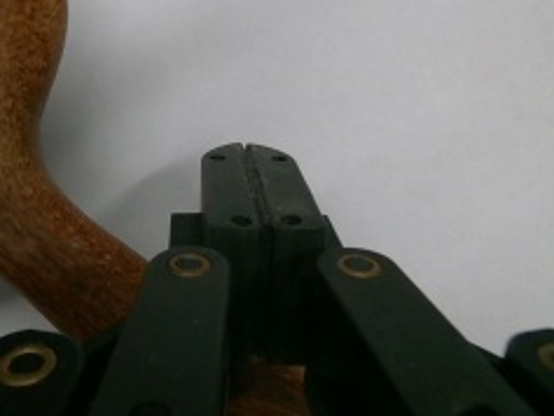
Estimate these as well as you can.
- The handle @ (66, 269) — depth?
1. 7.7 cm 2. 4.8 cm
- 1. 7.7 cm
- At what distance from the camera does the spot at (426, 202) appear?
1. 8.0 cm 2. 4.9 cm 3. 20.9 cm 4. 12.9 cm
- 4. 12.9 cm
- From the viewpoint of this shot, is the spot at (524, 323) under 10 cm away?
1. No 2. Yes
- 1. No
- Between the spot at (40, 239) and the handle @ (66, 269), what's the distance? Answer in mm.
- 6 mm.
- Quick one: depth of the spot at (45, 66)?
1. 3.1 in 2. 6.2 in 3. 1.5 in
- 1. 3.1 in
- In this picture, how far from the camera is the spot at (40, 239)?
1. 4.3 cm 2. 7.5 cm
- 2. 7.5 cm
